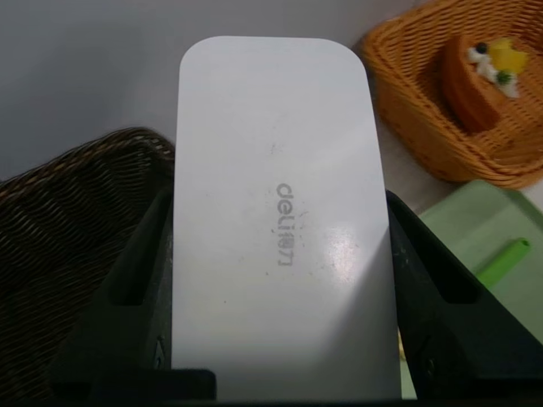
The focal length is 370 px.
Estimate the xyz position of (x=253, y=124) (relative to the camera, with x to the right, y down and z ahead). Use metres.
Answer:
(-0.006, -0.025, 0.114)

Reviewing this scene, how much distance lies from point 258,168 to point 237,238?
0.022 metres

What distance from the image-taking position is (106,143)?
0.851ft

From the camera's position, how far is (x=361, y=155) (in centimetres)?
11.4

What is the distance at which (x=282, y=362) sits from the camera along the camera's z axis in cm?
9.5

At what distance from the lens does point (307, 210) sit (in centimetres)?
10.7

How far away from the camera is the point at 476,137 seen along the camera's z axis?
16.28 inches

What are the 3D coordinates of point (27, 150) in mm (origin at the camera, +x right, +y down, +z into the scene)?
(-164, -36, 233)

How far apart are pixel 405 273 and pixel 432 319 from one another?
0.051ft

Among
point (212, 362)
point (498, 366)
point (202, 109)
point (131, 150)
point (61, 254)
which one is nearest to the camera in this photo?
point (498, 366)

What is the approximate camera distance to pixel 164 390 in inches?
2.40

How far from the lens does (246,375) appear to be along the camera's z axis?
0.094m

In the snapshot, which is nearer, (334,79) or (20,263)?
(334,79)

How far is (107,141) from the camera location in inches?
10.24

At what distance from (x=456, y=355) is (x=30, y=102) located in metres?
0.242

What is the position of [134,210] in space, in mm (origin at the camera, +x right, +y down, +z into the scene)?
(-126, 6, 326)

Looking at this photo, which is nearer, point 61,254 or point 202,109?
point 202,109

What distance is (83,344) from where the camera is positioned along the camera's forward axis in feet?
0.228

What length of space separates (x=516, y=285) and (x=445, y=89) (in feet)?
0.691

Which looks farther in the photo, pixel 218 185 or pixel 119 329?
pixel 218 185

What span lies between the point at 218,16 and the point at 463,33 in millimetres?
330

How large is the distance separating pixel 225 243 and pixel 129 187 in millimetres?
227

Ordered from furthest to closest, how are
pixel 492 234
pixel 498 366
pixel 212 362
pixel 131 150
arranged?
pixel 492 234, pixel 131 150, pixel 212 362, pixel 498 366
